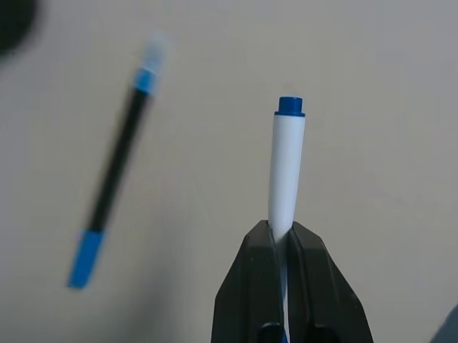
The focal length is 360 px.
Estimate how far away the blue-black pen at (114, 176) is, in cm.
22.3
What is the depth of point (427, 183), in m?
0.226
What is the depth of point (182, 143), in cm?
22.3
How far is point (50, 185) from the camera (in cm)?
22.3
